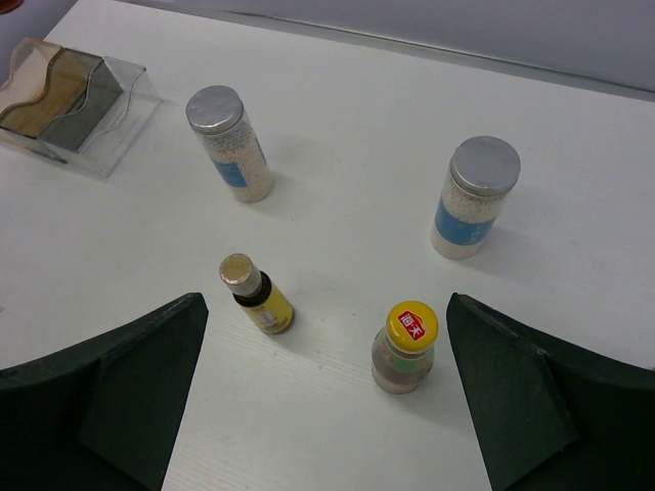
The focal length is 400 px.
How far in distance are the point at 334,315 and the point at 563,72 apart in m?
0.492

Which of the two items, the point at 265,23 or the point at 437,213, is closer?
the point at 437,213

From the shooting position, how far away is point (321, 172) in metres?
0.534

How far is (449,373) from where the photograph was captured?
411 millimetres

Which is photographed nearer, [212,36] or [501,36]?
[501,36]

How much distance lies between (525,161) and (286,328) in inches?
14.26

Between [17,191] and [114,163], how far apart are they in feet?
0.484

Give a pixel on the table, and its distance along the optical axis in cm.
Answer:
[338,164], 53.7 cm

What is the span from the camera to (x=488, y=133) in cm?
53.0

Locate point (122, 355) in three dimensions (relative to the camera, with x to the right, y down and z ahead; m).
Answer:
(-0.045, 0.025, 0.090)

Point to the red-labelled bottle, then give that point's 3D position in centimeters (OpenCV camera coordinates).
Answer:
(405, 348), at (5.1, 6.5, 25.0)

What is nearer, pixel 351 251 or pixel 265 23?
pixel 351 251

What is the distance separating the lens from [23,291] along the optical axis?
0.510 m

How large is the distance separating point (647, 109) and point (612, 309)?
0.942 ft

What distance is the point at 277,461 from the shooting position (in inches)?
15.57

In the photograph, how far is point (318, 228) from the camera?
49.9 cm

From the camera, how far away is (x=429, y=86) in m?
0.576

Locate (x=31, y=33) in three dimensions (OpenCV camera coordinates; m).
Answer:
(-0.546, -0.394, 0.745)

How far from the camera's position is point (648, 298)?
0.420m
